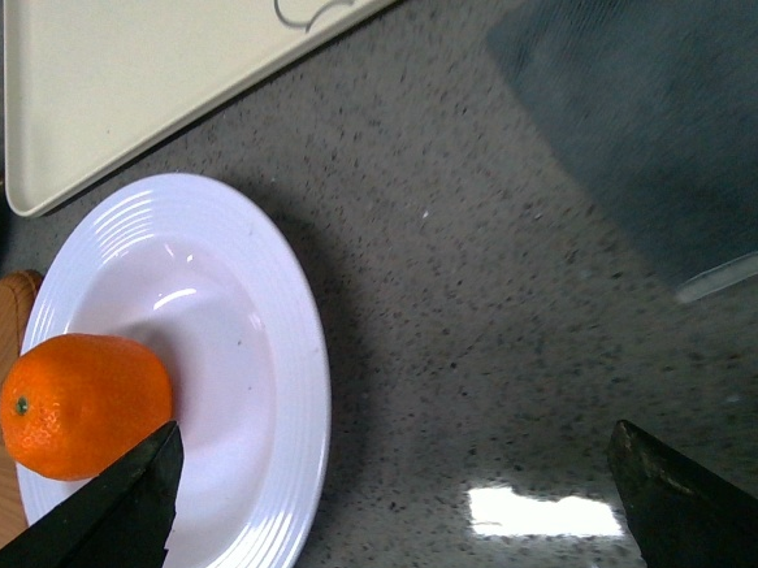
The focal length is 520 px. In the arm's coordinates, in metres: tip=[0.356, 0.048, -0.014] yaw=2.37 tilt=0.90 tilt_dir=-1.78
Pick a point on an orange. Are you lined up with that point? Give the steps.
Orange: at (83, 404)
Where the gripper would land if lowered vertically: (520, 431)
Gap right in the picture ≈ -0.166 m
Gap up in the picture ≈ 0.007 m
Picture right, in the arm's axes = (cos(yaw), sin(yaw)) = (cos(2.37), sin(2.37)) = (-0.717, 0.697)
Picture up, in the arm's axes = (-sin(yaw), cos(yaw)) = (-0.697, -0.717)
Move = gap right · picture right + gap up · picture up = -0.166 · (-0.717, 0.697) + 0.007 · (-0.697, -0.717) = (0.114, -0.121) m
New position = tip + move = (0.356, 0.048) + (0.114, -0.121) = (0.470, -0.073) m
Length of the move = √(0.114² + (-0.121)²) = 0.166 m
Lined up (within 0.02 m)? 0.166 ≥ 0.02, so no
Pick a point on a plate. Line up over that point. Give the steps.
Plate: at (304, 391)
Where the gripper would land if lowered vertically: (520, 431)
Gap right in the picture ≈ -0.071 m
Gap up in the picture ≈ 0.013 m
Picture right, in the arm's axes = (cos(yaw), sin(yaw)) = (cos(2.37), sin(2.37)) = (-0.717, 0.697)
Picture up, in the arm's axes = (-sin(yaw), cos(yaw)) = (-0.697, -0.717)
Move = gap right · picture right + gap up · picture up = -0.071 · (-0.717, 0.697) + 0.013 · (-0.697, -0.717) = (0.042, -0.059) m
New position = tip + move = (0.356, 0.048) + (0.042, -0.059) = (0.398, -0.011) m
Length of the move = √(0.042² + (-0.059)²) = 0.072 m
Lined up before the move (within 0.02 m)? 0.072 ≥ 0.02, so no
